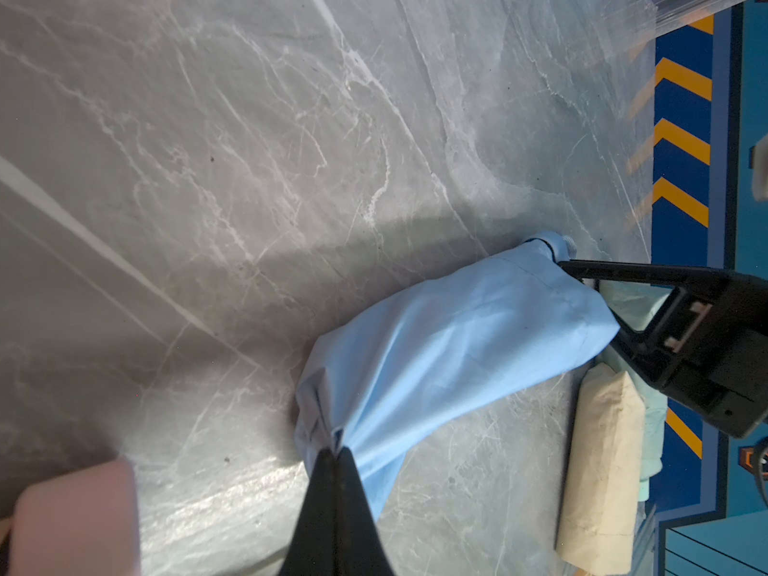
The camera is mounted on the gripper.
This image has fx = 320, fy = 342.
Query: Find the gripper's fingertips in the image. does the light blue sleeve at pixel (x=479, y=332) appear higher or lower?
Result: higher
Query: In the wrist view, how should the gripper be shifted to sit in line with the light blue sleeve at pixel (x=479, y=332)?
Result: right: 2.5 inches / up: 0.2 inches
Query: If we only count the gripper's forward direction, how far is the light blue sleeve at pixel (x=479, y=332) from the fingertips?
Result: 2.3 inches
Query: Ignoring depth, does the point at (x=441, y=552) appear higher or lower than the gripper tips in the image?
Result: lower
